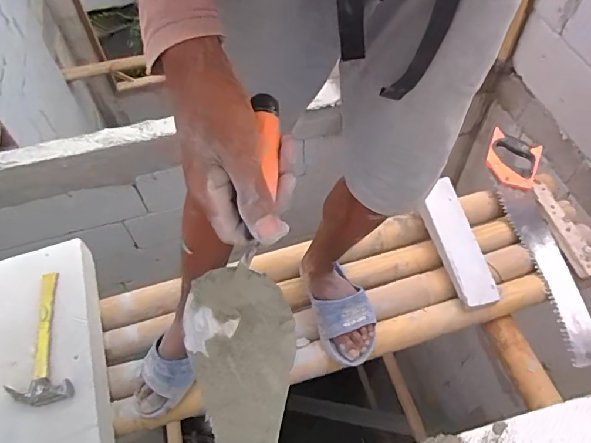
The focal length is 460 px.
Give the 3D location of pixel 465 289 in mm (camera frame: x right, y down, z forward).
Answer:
(338, 137, 907)

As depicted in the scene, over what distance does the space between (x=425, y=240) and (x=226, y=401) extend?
79.7 centimetres

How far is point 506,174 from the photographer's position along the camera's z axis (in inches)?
41.49

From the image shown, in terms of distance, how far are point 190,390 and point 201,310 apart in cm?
57.2

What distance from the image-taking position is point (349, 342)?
2.869 ft

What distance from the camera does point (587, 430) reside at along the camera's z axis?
0.360m

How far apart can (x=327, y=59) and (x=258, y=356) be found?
0.353 metres

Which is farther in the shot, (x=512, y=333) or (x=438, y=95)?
(x=512, y=333)

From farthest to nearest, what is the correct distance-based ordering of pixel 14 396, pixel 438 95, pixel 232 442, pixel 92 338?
1. pixel 92 338
2. pixel 14 396
3. pixel 438 95
4. pixel 232 442

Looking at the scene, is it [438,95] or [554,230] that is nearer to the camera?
[438,95]

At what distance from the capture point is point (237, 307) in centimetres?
35.0

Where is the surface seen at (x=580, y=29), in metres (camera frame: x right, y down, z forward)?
(0.757, -0.507, 1.249)

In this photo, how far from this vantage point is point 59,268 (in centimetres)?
95.0

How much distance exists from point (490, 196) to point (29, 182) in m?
1.262

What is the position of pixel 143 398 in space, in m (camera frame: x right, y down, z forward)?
(-0.283, 0.330, 0.830)

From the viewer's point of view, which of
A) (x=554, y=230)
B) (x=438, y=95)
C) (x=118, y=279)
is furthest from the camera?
(x=118, y=279)

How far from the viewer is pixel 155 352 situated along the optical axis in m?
0.835

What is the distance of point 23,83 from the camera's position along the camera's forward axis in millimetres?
2464

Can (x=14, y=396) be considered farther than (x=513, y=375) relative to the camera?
No

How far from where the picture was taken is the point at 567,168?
4.583 feet

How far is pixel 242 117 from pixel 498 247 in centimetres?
85.1

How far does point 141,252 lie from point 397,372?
55.26 inches

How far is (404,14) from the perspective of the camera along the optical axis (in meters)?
0.438
